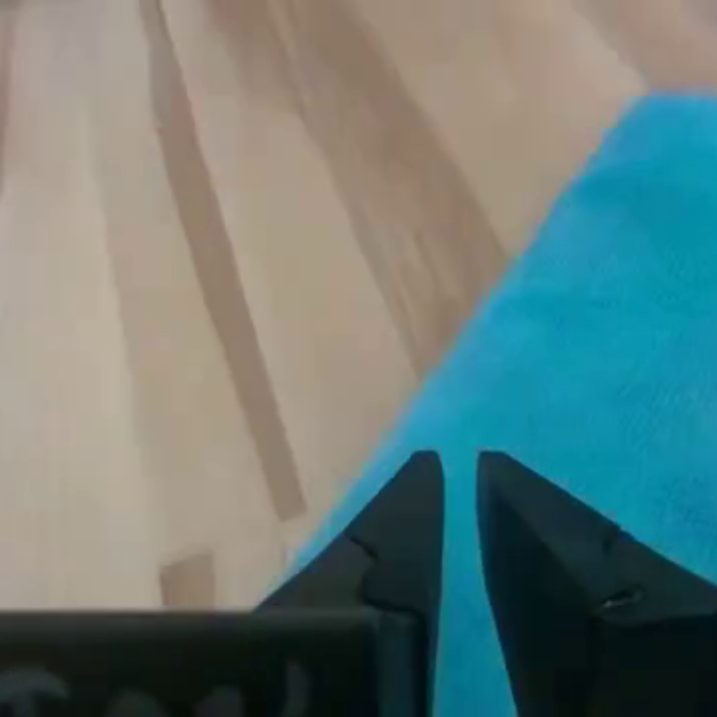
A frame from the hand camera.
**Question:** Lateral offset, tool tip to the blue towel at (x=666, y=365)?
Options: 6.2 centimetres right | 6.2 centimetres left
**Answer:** 6.2 centimetres right

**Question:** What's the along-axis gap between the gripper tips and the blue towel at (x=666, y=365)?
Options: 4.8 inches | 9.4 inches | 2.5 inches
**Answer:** 2.5 inches

